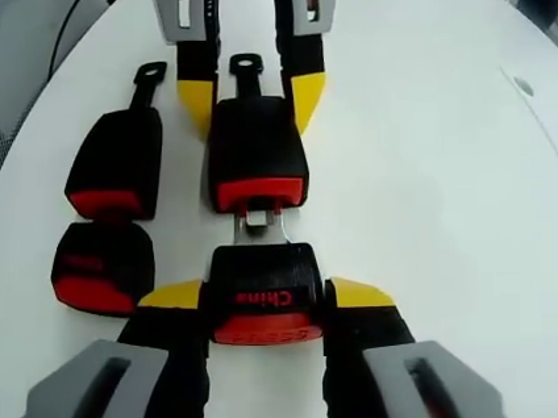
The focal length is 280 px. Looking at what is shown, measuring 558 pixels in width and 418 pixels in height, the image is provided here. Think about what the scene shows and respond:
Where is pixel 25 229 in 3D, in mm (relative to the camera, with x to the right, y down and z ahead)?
(-172, 23, 134)

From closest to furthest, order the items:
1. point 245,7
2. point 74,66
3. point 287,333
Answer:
point 287,333 → point 74,66 → point 245,7

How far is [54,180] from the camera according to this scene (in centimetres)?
15.4

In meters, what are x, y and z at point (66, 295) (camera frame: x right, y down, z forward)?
(-0.100, 0.047, 0.102)

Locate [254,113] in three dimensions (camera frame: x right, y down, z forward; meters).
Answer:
(-0.014, -0.054, 0.153)

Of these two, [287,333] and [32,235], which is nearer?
[287,333]

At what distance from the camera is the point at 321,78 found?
143 millimetres

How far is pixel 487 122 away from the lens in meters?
0.217

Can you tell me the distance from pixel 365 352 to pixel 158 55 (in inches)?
11.15

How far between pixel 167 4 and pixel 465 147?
9.53 inches

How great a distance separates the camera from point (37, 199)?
0.146 m

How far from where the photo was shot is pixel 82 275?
0.103 meters

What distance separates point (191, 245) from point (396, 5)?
1.377 ft

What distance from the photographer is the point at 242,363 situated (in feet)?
0.397

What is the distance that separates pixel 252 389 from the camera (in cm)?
11.5

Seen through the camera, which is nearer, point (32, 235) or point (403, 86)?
point (32, 235)

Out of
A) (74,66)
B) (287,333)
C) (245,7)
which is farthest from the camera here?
(245,7)

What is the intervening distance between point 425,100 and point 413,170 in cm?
8.8

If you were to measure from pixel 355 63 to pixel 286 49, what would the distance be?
133 millimetres

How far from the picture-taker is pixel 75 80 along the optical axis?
0.677 ft

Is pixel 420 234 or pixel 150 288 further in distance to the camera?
pixel 420 234

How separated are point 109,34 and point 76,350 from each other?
340 millimetres

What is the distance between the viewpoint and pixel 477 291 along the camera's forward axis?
0.470 feet
